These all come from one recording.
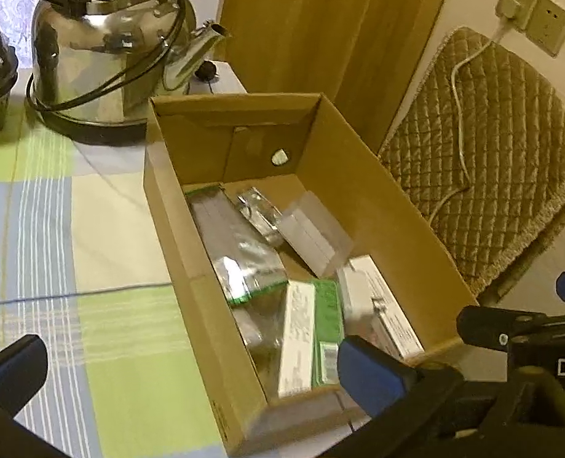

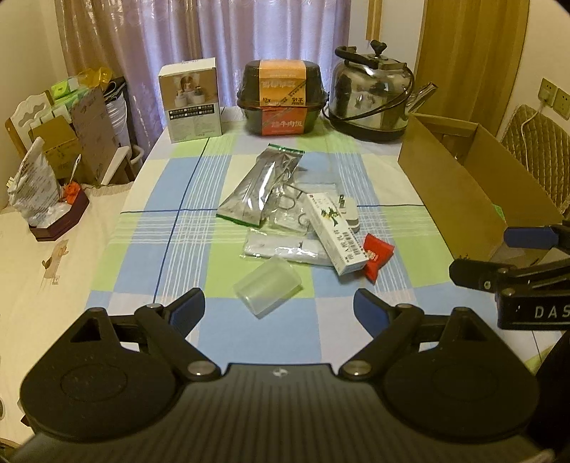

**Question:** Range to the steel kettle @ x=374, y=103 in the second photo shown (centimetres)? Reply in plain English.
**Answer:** 55.0 centimeters, roughly.

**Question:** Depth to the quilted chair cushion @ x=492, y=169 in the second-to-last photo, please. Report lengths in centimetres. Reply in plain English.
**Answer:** Roughly 79.3 centimeters from the viewpoint.

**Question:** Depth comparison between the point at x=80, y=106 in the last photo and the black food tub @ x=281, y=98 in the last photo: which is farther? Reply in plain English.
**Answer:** Probably the point at x=80, y=106 in the last photo.

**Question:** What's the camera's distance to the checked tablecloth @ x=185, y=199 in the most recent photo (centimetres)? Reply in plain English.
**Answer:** 47.2 centimeters, roughly.

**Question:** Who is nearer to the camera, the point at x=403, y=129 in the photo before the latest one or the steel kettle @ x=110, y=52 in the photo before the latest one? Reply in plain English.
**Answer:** The nearer one is the steel kettle @ x=110, y=52 in the photo before the latest one.

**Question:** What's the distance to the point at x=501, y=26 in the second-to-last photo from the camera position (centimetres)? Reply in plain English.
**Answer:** The point at x=501, y=26 in the second-to-last photo sits about 77.8 centimeters away.

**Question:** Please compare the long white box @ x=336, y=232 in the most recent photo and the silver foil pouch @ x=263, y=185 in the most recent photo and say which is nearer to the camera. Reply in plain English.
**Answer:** I'd say the long white box.

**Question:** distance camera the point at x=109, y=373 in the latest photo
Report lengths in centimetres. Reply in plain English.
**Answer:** 4.9 centimeters or so.

